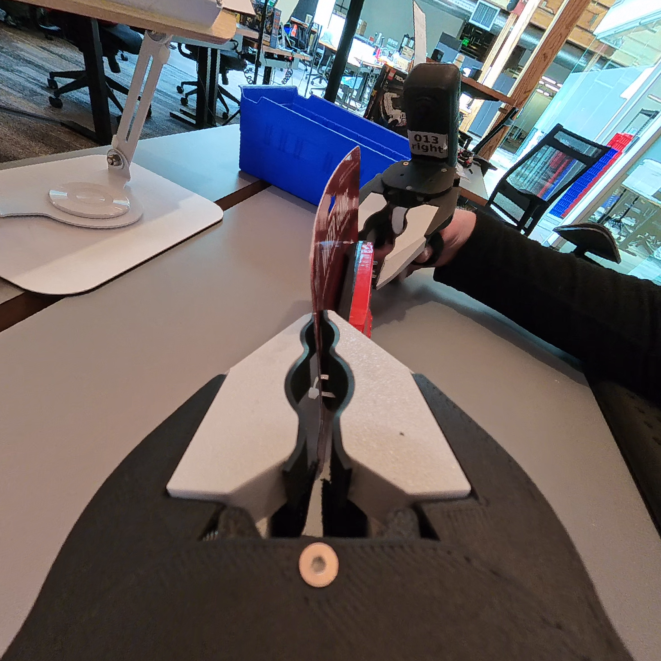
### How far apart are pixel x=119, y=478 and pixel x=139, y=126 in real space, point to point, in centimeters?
~37.8 cm.

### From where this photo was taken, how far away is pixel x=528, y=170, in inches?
~89.5 in.

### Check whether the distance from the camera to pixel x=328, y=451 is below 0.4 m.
Yep.

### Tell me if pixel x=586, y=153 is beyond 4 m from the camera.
Nope.

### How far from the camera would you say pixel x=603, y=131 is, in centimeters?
~410.3 cm.

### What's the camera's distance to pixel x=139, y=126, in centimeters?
~32.1 cm.

